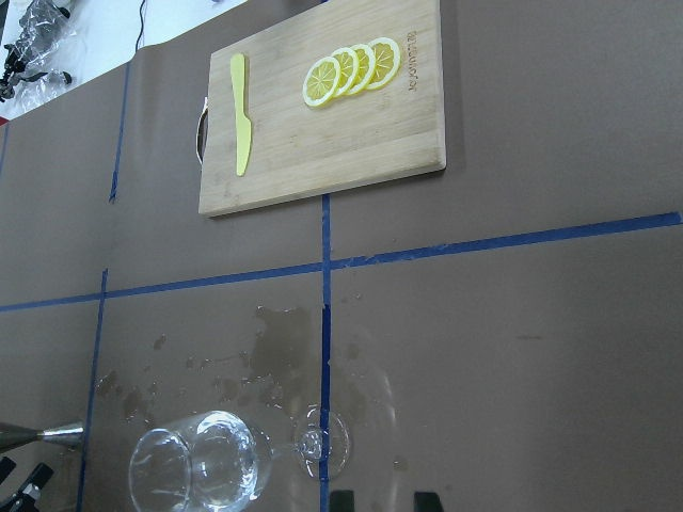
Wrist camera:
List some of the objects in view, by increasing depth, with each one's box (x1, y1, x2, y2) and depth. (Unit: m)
1. wooden cutting board: [200, 0, 445, 217], 0.507 m
2. lemon slice: [366, 37, 401, 90], 0.527 m
3. lemon slice: [346, 44, 377, 95], 0.533 m
4. lemon slice: [331, 47, 360, 97], 0.544 m
5. lemon slice: [302, 57, 342, 108], 0.564 m
6. metal funnel: [0, 422, 83, 453], 0.622 m
7. yellow plastic knife: [231, 53, 252, 176], 0.648 m
8. clear plastic bag: [0, 0, 76, 112], 1.175 m

